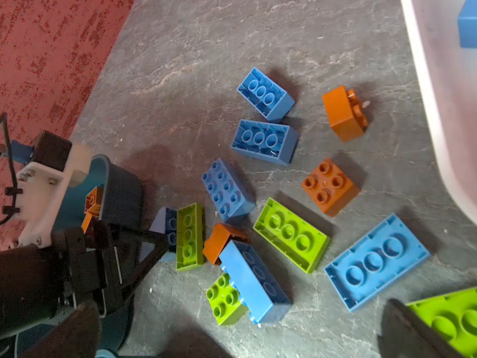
In this shot, the vertical image direction of the blue brick at x=389, y=252 with respect to the orange brick at x=329, y=188 is down.
Horizontal centring requires the orange brick at x=329, y=188 to move toward the left.
In order to be centred horizontally, the blue brick at x=389, y=252 would have to be shifted to the left.
